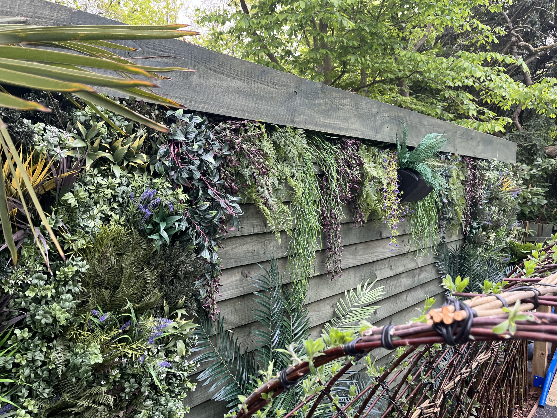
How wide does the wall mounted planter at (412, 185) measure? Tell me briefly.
Probably around 20 centimeters.
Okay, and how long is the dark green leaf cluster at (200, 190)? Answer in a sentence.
It comes to about 69 centimeters.
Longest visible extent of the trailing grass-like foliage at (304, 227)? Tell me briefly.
Best guess, 60 centimeters.
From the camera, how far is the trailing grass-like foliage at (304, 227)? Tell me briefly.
179 centimeters, roughly.
